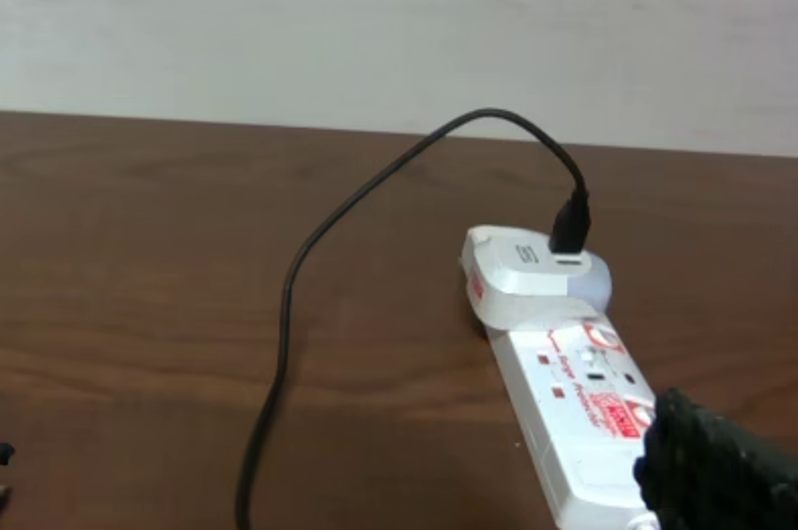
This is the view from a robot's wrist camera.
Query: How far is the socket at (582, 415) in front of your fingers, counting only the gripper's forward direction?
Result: Approximately 16.0 cm.
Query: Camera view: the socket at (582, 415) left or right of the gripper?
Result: Right.
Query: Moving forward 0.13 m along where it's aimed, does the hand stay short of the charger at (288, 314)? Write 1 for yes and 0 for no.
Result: 1
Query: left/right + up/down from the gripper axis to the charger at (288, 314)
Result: 1.0 cm left, 13.3 cm down.
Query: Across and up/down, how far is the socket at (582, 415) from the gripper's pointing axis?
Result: 12.4 cm right, 12.5 cm down.
